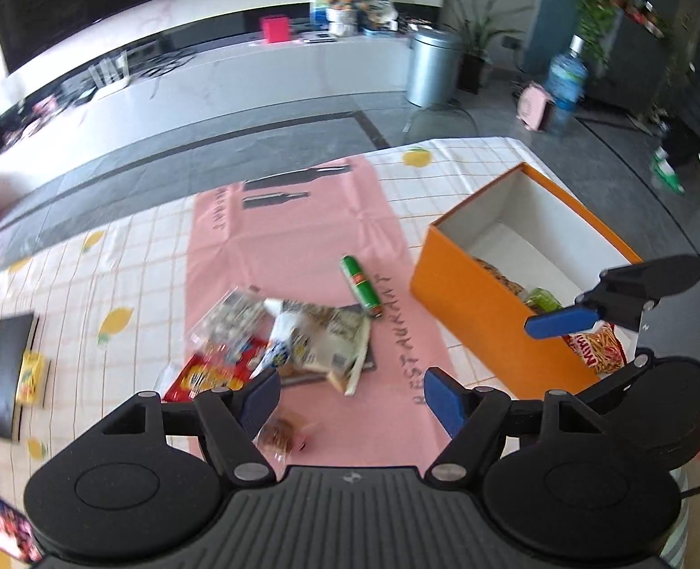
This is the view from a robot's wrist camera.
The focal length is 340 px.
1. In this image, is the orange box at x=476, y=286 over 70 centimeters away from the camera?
No
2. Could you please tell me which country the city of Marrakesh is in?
It is in Morocco.
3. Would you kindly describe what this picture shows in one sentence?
A black robotic gripper with blue pads reaches over a table where several snack packets lie on a pink cloth next to an open orange box.
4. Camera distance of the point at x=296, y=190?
48.4 centimeters
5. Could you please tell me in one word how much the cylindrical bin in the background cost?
Unknown
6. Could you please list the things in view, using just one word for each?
Gripper, box, packets, tablecloth, bin, bottle, plants
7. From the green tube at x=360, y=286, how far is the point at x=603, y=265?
32.7 centimeters
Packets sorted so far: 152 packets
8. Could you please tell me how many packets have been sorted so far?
So far, 152 packets have been sorted.
